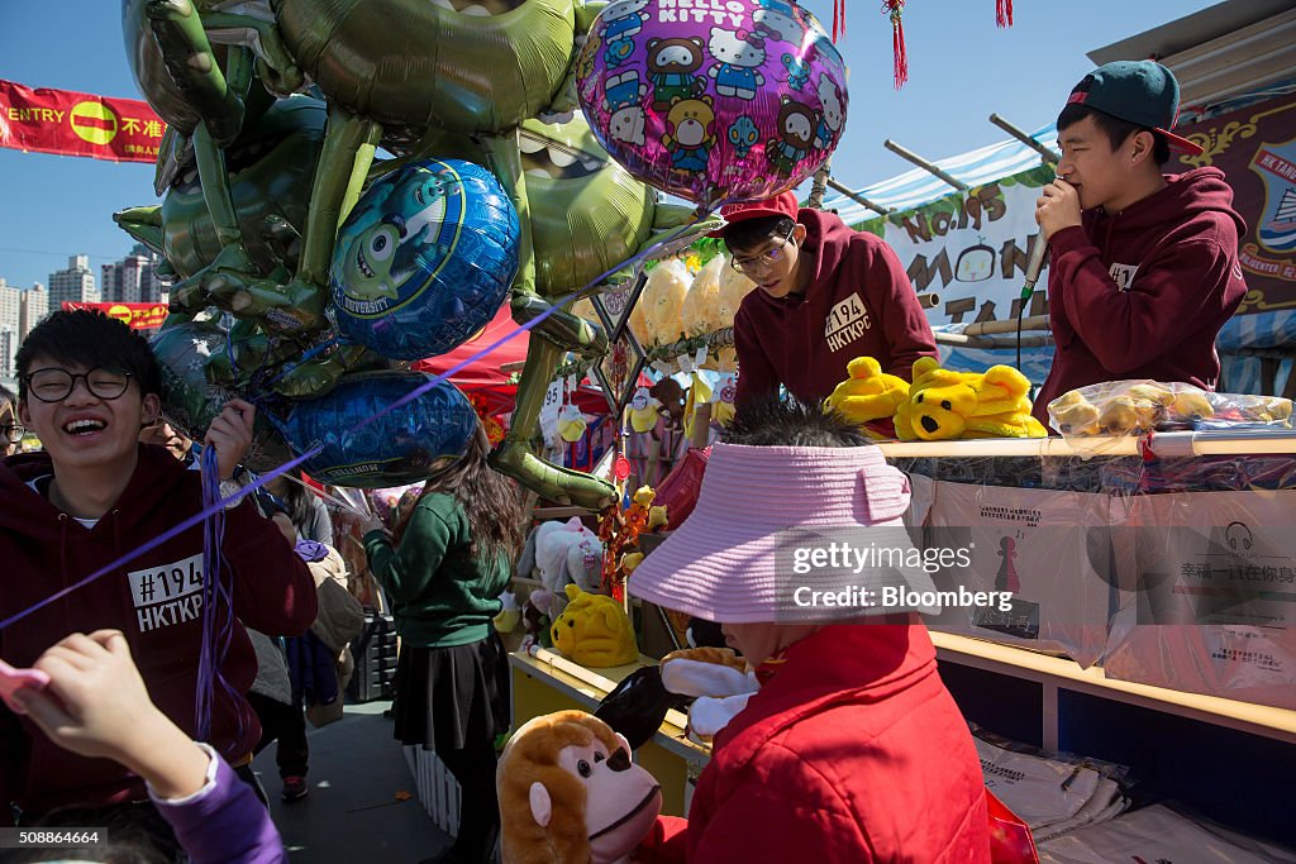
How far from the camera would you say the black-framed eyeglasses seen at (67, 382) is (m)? It's about 1.51m away.
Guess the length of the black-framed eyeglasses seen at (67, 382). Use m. Roughly 0.15m.
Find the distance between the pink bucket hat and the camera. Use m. Close to 1.15m.
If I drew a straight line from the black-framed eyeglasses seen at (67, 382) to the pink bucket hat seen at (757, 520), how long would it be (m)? Around 1.07m.
